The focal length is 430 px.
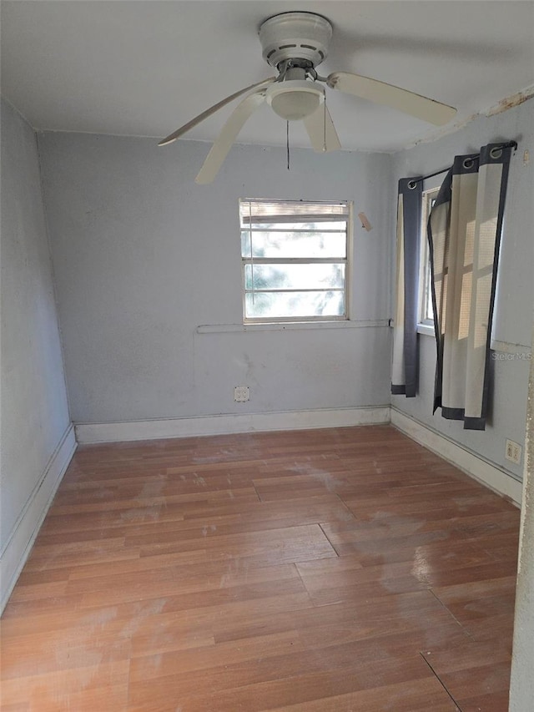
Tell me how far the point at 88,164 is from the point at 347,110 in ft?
6.06

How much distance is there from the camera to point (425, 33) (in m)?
1.74

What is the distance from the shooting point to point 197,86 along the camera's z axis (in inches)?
86.6

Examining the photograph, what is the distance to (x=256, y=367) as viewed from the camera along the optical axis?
3.61 metres

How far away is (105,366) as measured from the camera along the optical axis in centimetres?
338

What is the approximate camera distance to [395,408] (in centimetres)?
380

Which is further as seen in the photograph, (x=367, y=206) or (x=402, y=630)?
(x=367, y=206)

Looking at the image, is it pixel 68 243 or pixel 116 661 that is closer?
pixel 116 661

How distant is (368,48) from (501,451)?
2278mm

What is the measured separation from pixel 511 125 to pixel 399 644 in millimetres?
2638

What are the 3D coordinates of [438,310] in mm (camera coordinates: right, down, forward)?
(1156, -309, 2904)

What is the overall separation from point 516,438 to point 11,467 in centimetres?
270

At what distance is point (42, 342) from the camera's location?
277cm

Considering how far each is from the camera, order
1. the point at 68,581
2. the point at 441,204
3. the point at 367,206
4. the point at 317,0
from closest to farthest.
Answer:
the point at 317,0
the point at 68,581
the point at 441,204
the point at 367,206

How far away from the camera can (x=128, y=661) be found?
154 centimetres

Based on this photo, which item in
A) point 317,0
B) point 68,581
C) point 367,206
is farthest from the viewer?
point 367,206

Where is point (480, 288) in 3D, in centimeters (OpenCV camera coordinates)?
(126, -40, 254)

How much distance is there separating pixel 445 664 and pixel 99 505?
1.94m

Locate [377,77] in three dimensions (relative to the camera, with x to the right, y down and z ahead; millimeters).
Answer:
(551, -1388, 2146)

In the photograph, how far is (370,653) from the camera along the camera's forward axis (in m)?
1.56

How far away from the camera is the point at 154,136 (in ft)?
10.2

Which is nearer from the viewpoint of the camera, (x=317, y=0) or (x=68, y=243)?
(x=317, y=0)

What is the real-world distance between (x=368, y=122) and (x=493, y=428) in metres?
2.10
